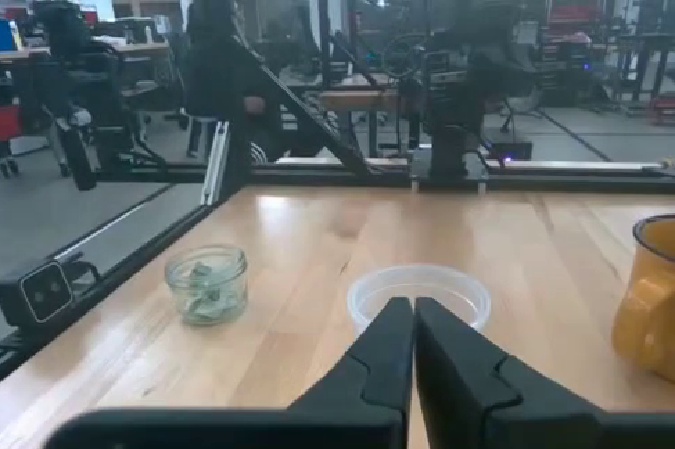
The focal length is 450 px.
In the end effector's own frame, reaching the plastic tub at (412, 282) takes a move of 1.1 in to the right, 4.0 in down and 9.8 in forward.
